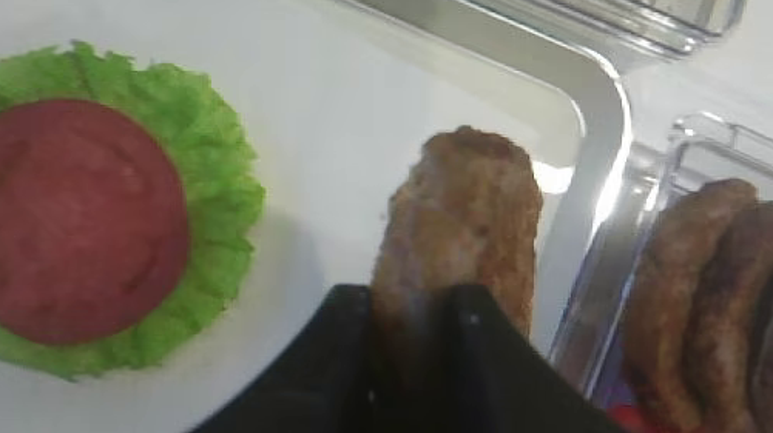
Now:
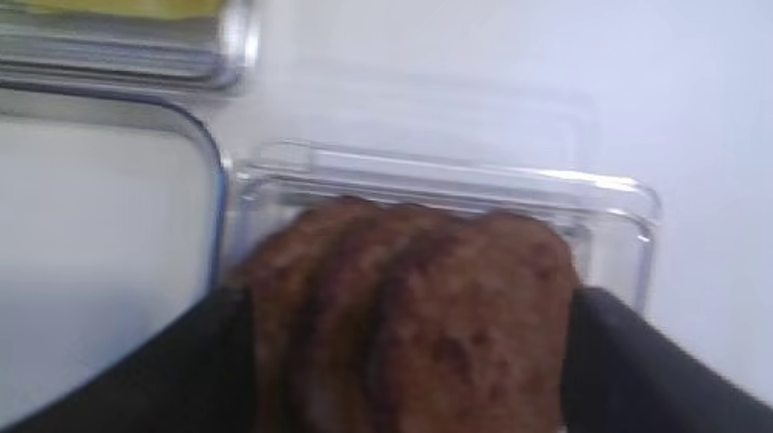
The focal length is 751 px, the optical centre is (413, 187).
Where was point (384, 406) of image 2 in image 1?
out of view
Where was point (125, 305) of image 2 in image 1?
hidden
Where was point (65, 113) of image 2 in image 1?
[467, 45]
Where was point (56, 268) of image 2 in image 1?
hidden
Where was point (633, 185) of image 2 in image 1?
out of view
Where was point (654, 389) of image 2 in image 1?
on the gripper
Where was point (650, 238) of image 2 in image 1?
out of view
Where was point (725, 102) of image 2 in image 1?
out of view
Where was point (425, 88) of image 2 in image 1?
out of view
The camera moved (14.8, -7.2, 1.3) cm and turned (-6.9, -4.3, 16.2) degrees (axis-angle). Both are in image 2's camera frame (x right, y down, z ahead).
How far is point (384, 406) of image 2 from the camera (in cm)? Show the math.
Match in image 1: out of view, so can't triangulate
Depth by eye ~ 21.8 cm
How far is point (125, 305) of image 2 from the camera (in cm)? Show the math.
Match in image 1: hidden, so can't triangulate
Depth by eye ~ 27.9 cm
